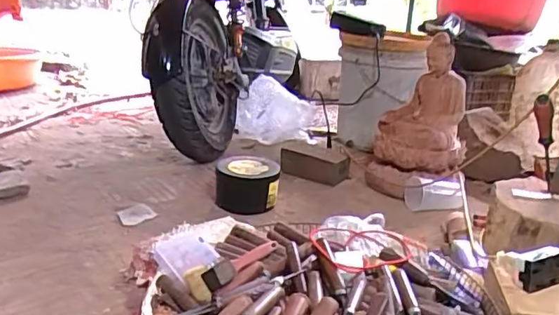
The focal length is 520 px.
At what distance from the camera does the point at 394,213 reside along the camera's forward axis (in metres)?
1.229

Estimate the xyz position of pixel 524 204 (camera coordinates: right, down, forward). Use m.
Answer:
(0.466, 0.089, 0.990)

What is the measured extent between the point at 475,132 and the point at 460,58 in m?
0.494

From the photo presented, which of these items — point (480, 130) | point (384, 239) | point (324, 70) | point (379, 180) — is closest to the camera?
point (384, 239)

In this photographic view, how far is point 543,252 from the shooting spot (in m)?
0.764

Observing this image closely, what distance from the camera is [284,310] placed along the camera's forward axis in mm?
676

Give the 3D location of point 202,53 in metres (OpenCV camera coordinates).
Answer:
(-0.221, -0.298, 1.492)

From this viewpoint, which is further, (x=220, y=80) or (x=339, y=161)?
(x=220, y=80)

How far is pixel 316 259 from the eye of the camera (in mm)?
802

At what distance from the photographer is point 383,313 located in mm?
655

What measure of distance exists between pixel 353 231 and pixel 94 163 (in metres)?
0.891

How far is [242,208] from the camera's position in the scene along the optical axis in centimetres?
118.0

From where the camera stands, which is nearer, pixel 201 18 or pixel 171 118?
pixel 171 118

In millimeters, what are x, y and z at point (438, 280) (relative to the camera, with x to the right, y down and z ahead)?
(249, 192, 818)

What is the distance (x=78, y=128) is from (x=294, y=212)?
107.0 cm

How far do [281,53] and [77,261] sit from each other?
4.507ft

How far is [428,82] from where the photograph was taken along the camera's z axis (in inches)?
54.10

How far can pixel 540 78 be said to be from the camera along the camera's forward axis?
1791mm

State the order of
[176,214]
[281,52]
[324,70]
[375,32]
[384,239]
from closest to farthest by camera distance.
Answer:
[384,239] → [176,214] → [375,32] → [281,52] → [324,70]

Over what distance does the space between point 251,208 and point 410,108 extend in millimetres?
568

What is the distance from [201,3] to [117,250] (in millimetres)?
785

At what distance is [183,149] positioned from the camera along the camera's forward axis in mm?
1432

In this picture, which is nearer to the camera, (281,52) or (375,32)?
(375,32)
